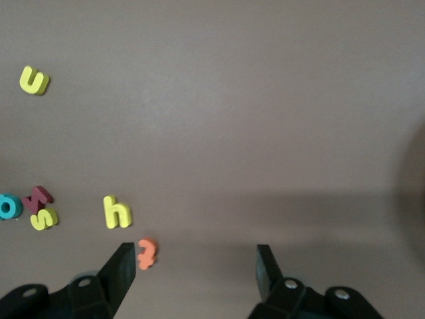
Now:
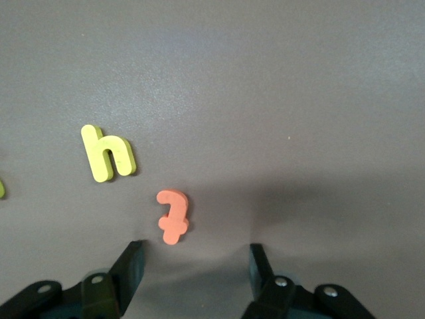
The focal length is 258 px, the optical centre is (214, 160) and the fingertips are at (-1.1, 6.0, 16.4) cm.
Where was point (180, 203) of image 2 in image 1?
[151, 248]
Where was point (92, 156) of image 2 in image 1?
[107, 214]
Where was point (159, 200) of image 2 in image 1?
[139, 245]
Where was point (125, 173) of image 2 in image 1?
[124, 226]
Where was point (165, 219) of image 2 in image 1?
[142, 255]
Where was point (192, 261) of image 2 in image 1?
[154, 280]
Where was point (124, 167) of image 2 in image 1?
[124, 223]
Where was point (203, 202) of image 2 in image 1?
[165, 248]
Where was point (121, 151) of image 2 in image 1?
[123, 213]
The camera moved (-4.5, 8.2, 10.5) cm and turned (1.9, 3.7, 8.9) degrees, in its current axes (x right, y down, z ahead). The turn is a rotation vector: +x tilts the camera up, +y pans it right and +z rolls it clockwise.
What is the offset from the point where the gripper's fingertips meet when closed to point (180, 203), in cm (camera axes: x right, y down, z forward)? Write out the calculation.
Match in image 1: (151, 248)
Lens distortion: small
Corrected for the turn = (151, 248) rotated by (-1.9, -3.7, -8.9) degrees = (148, 269)
Shift in y = 269 - 203 = 66 px
Pixels from centre = 269 - 160 = 109 px
Depth = (focal length * move down - pixels from centre * move ahead) / shift = (258 * 8.2 - 109 * 10.5) / 66 = (2115.6 - 1144.5) / 66 = 971.1 / 66 = 14.7 cm
Right of the camera = (x - centre x) * depth / focal length = (180 - 214) * 14.7 / 258 = -1.9 cm
Down from the camera = (y - centre y) * depth / focal length = (203 - 160) * 14.7 / 258 = 2.5 cm
Offset = (right, down, depth) - fingertips = (-1.9, 2.5, 14.7) - (-1.1, 6.0, 16.4) = (-0.8, -3.5, -1.7) cm
Between the fingers? no
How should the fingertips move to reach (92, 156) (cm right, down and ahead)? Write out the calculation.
Match in image 1: (107, 214)
Lens distortion: small
Corrected for the turn = (107, 214) rotated by (-1.9, -3.7, -8.9) degrees = (97, 243)
Shift in y = 243 - 156 = 87 px
Pixels from centre = 243 - 160 = 83 px
Depth = (focal length * move down - pixels from centre * move ahead) / shift = (258 * 8.2 - 83 * 10.5) / 87 = (2115.6 - 871.5) / 87 = 1244.1 / 87 = 14.3 cm
Right of the camera = (x - centre x) * depth / focal length = (92 - 214) * 14.3 / 258 = -6.8 cm
Down from the camera = (y - centre y) * depth / focal length = (156 - 160) * 14.3 / 258 = -0.2 cm
Offset = (right, down, depth) - fingertips = (-6.8, -0.2, 14.3) - (-1.1, 6.0, 16.4) = (-5.7, -6.2, -2.1) cm
Between the fingers? no
